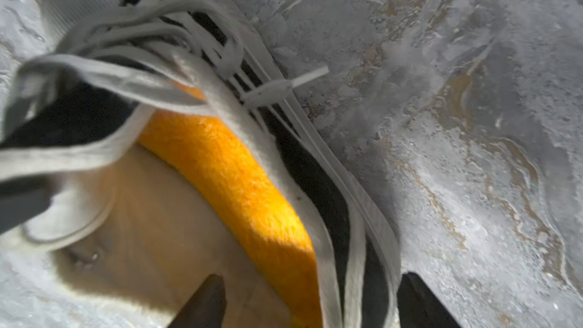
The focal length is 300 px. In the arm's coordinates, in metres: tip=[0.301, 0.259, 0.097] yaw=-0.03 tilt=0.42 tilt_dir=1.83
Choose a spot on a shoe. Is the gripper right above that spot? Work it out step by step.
Shoe: at (155, 35)
Going straight down, the gripper lands at: (320, 270)
Offset right in the picture ≈ -0.065 m
Offset up in the picture ≈ 0.079 m
Picture right, in the arm's axes = (cos(yaw), sin(yaw)) = (cos(-0.03), sin(-0.03)) = (1.000, -0.030)
Picture up, in the arm's axes = (-sin(yaw), cos(yaw)) = (0.030, 1.000)
Move = offset right * picture right + offset up * picture up = -0.065 * (1.000, -0.030) + 0.079 * (0.030, 1.000) = (-0.063, 0.081) m
New position = tip + move = (0.301, 0.259) + (-0.063, 0.081) = (0.238, 0.340) m
Distance to move = sqrt((-0.063)^2 + 0.081^2) = 0.103 m
Lined up (within 0.02 m)? 0.103 >= 0.02, so no
